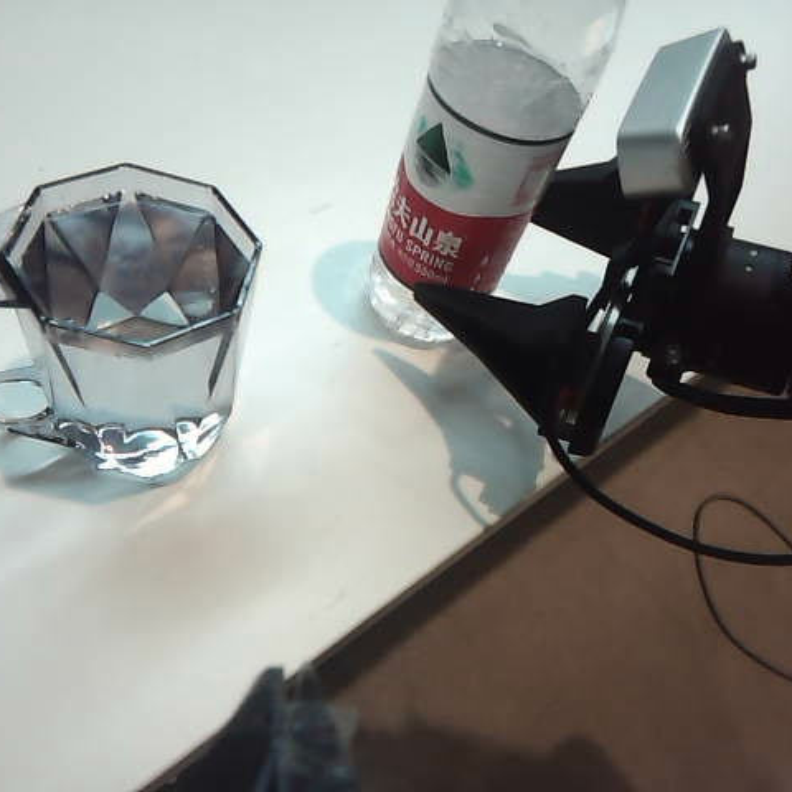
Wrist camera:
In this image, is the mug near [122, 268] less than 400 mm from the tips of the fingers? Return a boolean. True
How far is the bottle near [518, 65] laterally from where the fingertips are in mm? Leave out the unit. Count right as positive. +61
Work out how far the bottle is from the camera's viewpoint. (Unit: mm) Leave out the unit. 259
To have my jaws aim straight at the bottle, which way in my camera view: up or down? up
